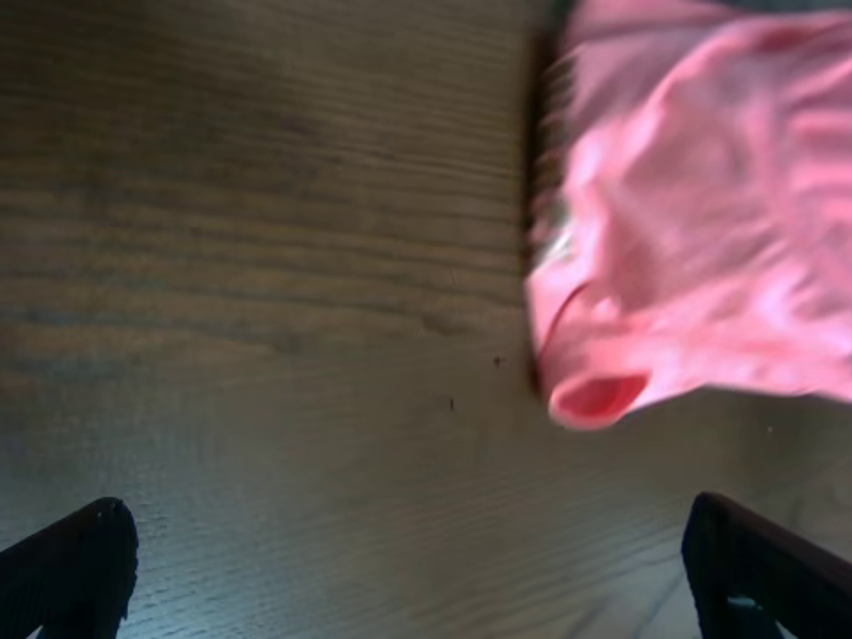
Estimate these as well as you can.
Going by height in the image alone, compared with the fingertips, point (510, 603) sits lower.
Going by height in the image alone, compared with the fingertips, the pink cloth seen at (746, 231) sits higher.
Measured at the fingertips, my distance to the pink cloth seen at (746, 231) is 0.31 meters.
